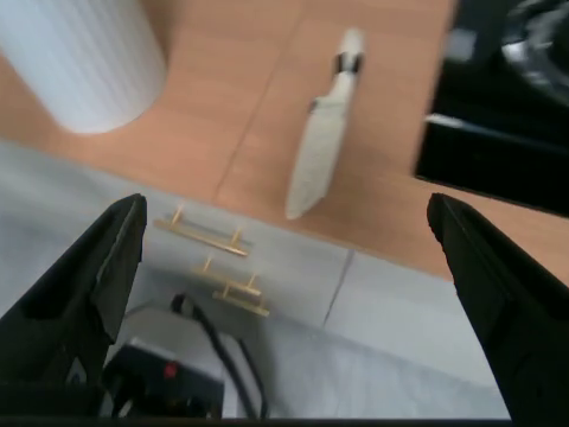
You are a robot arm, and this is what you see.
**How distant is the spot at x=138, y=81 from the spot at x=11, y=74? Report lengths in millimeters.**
About 204 mm

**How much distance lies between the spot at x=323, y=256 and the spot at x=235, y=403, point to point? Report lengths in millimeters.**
About 808 mm

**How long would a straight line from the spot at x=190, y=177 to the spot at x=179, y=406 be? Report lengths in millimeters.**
About 890 mm

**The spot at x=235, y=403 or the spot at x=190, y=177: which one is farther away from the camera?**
The spot at x=235, y=403

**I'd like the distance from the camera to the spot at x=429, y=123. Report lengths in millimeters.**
About 447 mm

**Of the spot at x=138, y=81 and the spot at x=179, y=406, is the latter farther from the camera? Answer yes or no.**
Yes

